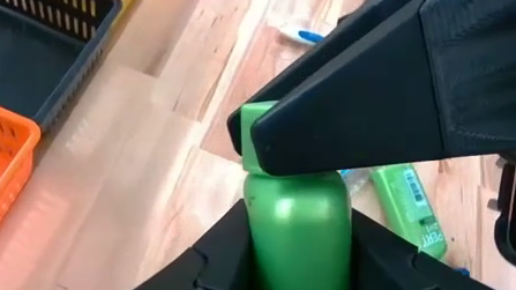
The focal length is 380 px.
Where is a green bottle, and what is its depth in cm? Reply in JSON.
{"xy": [299, 209], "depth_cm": 7.7}
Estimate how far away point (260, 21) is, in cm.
36.2
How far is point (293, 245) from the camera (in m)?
0.078
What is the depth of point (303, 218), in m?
0.077
